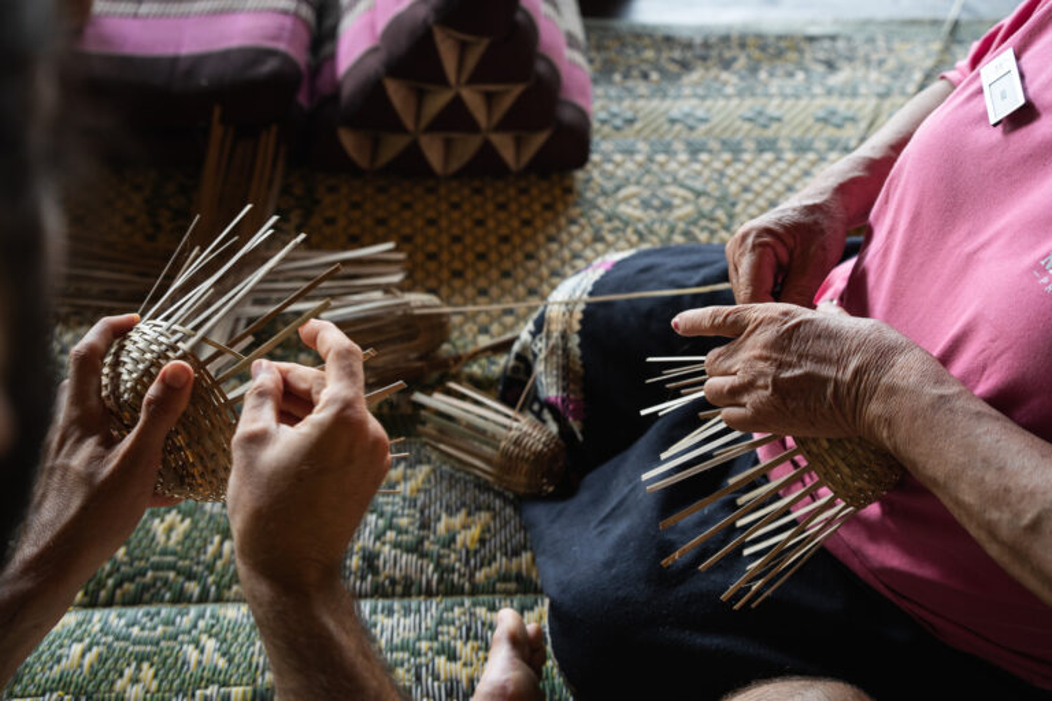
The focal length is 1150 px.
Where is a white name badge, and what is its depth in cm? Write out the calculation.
Position in the image: (1002, 86)
Opposite edges: (999, 121), (1008, 47)
Size in pixels = √((1008 − 999)² + (121 − 47)²) = 75 px
Real size ≈ 4.8 cm
Distance = focal length × real size ÷ size in pixels = 1150 × 4.8 ÷ 75 = 73.6 cm
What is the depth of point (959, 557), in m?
0.71
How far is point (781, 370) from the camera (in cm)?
72.2
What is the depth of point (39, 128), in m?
0.41
